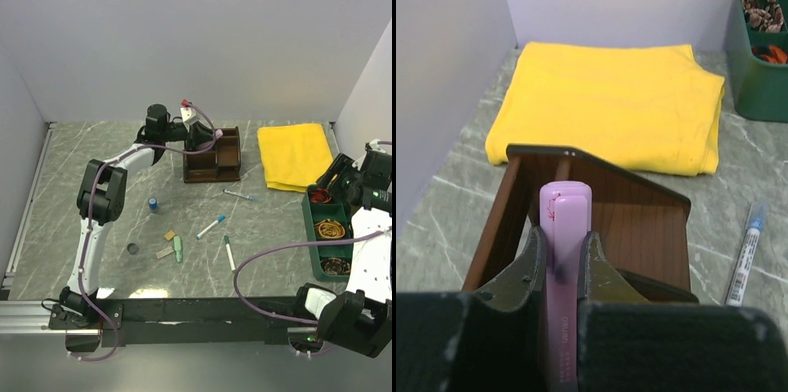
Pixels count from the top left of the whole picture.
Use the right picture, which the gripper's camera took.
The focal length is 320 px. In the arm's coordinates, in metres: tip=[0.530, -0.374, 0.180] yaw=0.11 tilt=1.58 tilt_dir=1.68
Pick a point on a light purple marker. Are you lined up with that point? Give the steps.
Light purple marker: at (565, 216)
Spot straight below the gripper: (571, 238)
Offset right in the picture: about 0.000 m
Offset up in the picture: about 0.000 m
Picture right, in the arm's axes = (cos(yaw), sin(yaw)) = (cos(0.11), sin(0.11)) = (0.994, 0.110)
Picture up, in the arm's axes = (-sin(yaw), cos(yaw)) = (-0.110, 0.994)
Move = offset right * picture right + offset up * picture up = 0.000 * (0.994, 0.110) + 0.000 * (-0.110, 0.994) = (0.000, 0.000) m
Goal = tip + move = (0.530, -0.374) + (0.000, 0.000) = (0.530, -0.374) m
Distance to move = sqrt(0.000^2 + 0.000^2) = 0.000 m
Lined up (within 0.02 m)? 0.000 < 0.02, so yes
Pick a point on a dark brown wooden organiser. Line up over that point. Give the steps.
Dark brown wooden organiser: at (639, 235)
Spot straight below the gripper: (571, 238)
Offset right in the picture: about 0.036 m
Offset up in the picture: about 0.045 m
Picture right, in the arm's axes = (cos(yaw), sin(yaw)) = (cos(0.11), sin(0.11)) = (0.994, 0.110)
Picture up, in the arm's axes = (-sin(yaw), cos(yaw)) = (-0.110, 0.994)
Move = offset right * picture right + offset up * picture up = 0.036 * (0.994, 0.110) + 0.045 * (-0.110, 0.994) = (0.031, 0.049) m
Goal = tip + move = (0.530, -0.374) + (0.031, 0.049) = (0.561, -0.325) m
Distance to move = sqrt(0.031^2 + 0.049^2) = 0.058 m
Lined up before moving (within 0.02 m)? 0.058 >= 0.02, so no
